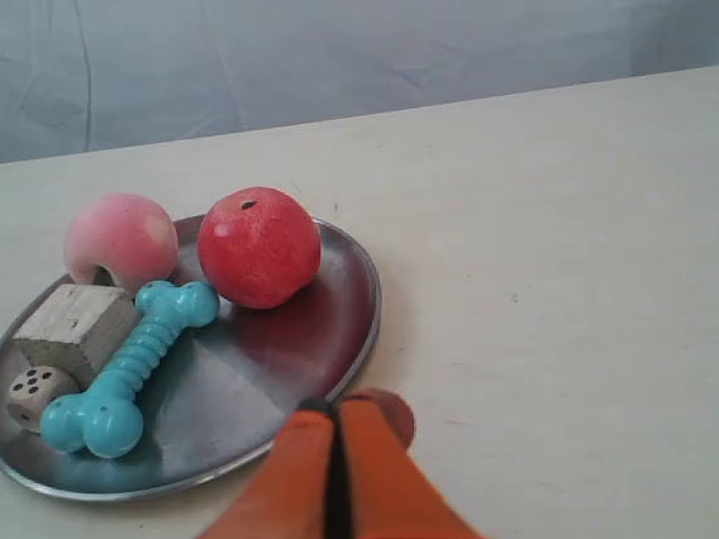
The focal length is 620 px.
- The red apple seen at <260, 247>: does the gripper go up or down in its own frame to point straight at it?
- down
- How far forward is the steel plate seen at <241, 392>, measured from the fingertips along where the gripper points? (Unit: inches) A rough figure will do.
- approximately 9 in
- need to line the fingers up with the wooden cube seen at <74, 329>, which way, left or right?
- left
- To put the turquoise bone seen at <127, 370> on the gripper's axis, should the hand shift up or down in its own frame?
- down
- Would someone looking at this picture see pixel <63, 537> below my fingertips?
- yes
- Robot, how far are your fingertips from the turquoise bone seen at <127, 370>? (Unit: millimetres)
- approximately 282 mm
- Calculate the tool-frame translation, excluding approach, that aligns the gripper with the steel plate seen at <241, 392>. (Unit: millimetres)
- 56 mm left; 122 mm down
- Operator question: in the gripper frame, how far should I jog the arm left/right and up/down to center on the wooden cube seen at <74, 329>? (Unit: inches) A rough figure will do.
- 6 in left; 3 in down
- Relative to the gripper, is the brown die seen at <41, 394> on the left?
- yes
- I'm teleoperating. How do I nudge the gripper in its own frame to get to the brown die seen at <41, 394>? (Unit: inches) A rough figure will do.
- 7 in left; 5 in down; 8 in forward
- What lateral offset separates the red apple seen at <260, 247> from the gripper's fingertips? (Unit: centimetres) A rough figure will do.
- 5 cm left
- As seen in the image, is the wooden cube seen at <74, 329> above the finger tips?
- yes
